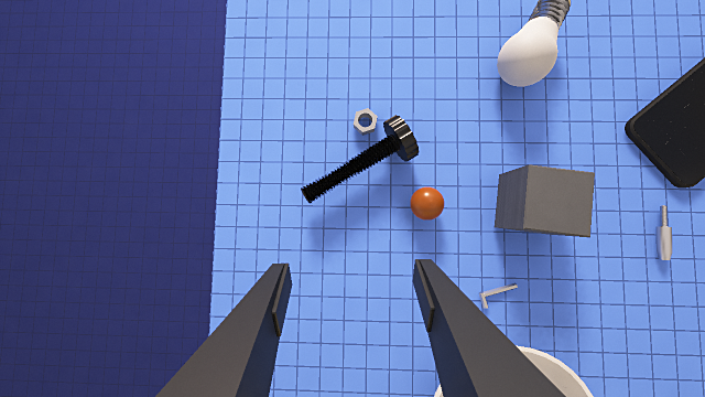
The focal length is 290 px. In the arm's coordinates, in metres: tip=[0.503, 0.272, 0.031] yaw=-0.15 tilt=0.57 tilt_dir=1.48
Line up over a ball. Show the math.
Ball: pixel (426, 203)
Where the gripper would land: (356, 250)
Gap right in the image ≈ 0.058 m
Gap up in the image ≈ 0.039 m
Image right, in the arm's axes = (cos(yaw), sin(yaw)) = (cos(-0.15), sin(-0.15)) = (0.989, -0.149)
Image up, in the arm's axes = (-sin(yaw), cos(yaw)) = (0.149, 0.989)
Move = gap right × image right + gap up × image up = 0.058 × (0.989, -0.149) + 0.039 × (0.149, 0.989) = (0.063, 0.030) m
Goal = tip + move = (0.503, 0.272) + (0.063, 0.030) = (0.566, 0.302) m
Distance to move = √(0.063² + 0.030²) = 0.070 m
Lined up to begin with (within 0.02 m)? 0.070 ≥ 0.02, so no
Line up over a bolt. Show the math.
Bolt: pixel (368, 158)
Where the gripper would land: (356, 250)
Gap right in the image ≈ 0.013 m
Gap up in the image ≈ 0.078 m
Image right, in the arm's axes = (cos(yaw), sin(yaw)) = (cos(-0.15), sin(-0.15)) = (0.989, -0.149)
Image up, in the arm's axes = (-sin(yaw), cos(yaw)) = (0.149, 0.989)
Move = gap right × image right + gap up × image up = 0.013 × (0.989, -0.149) + 0.078 × (0.149, 0.989) = (0.024, 0.075) m
Goal = tip + move = (0.503, 0.272) + (0.024, 0.075) = (0.527, 0.347) m
Distance to move = √(0.024² + 0.075²) = 0.079 m
Lined up to begin with (within 0.02 m)? 0.079 ≥ 0.02, so no
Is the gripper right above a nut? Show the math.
Nut: pixel (368, 115)
Where the gripper would land: (356, 250)
Gap right in the image ≈ 0.014 m
Gap up in the image ≈ 0.119 m
Image right, in the arm's axes = (cos(yaw), sin(yaw)) = (cos(-0.15), sin(-0.15)) = (0.989, -0.149)
Image up, in the arm's axes = (-sin(yaw), cos(yaw)) = (0.149, 0.989)
Move = gap right × image right + gap up × image up = 0.014 × (0.989, -0.149) + 0.119 × (0.149, 0.989) = (0.032, 0.116) m
Goal = tip + move = (0.503, 0.272) + (0.032, 0.116) = (0.535, 0.388) m
Distance to move = √(0.032² + 0.116²) = 0.120 m
Lined up (within 0.02 m)? 0.120 ≥ 0.02, so no
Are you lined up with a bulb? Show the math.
Bulb: pixel (533, 45)
Where the gripper would land: (356, 250)
Gap right in the image ≈ 0.140 m
Gap up in the image ≈ 0.156 m
Image right, in the arm's axes = (cos(yaw), sin(yaw)) = (cos(-0.15), sin(-0.15)) = (0.989, -0.149)
Image up, in the arm's axes = (-sin(yaw), cos(yaw)) = (0.149, 0.989)
Move = gap right × image right + gap up × image up = 0.140 × (0.989, -0.149) + 0.156 × (0.149, 0.989) = (0.162, 0.133) m
Goal = tip + move = (0.503, 0.272) + (0.162, 0.133) = (0.665, 0.405) m
Distance to move = √(0.162² + 0.133²) = 0.210 m
Lined up (within 0.02 m)? 0.210 ≥ 0.02, so no
